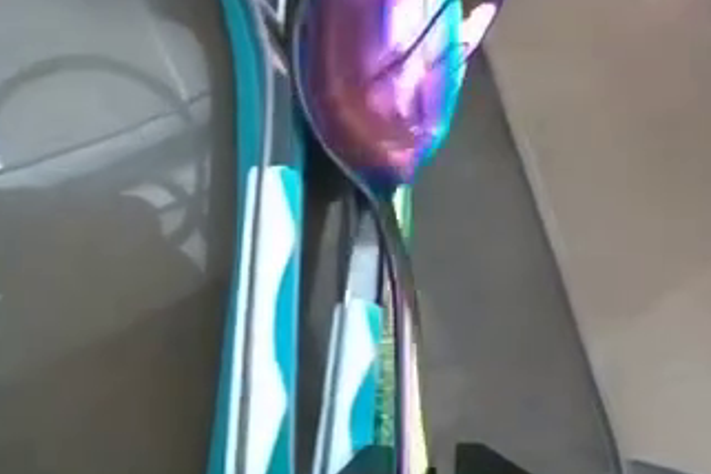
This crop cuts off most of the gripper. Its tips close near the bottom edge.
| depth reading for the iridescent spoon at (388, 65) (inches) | 4 |
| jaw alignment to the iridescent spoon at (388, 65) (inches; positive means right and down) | +0, -2 |
